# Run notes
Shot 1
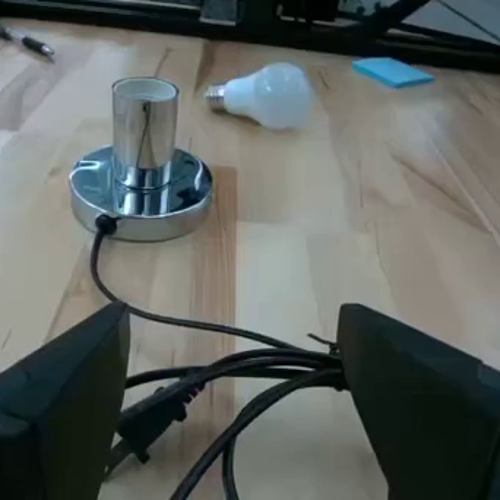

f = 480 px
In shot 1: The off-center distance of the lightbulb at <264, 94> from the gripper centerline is 5.1 cm right.
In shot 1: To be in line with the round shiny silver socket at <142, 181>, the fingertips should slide 4.2 cm left.
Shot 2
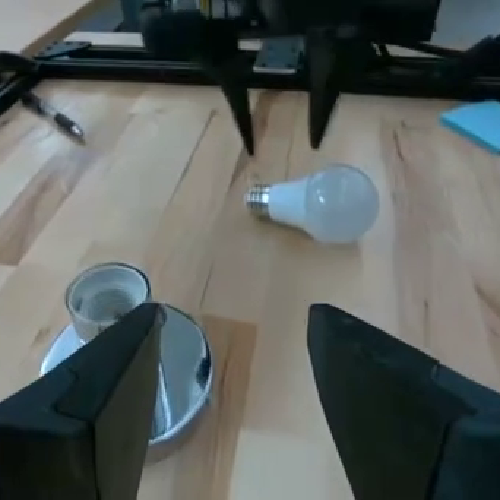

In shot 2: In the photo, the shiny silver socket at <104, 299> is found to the left of the gripper.
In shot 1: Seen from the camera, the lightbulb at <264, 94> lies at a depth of 41.3 cm.
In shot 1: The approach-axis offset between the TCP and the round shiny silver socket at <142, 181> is 19.7 cm.
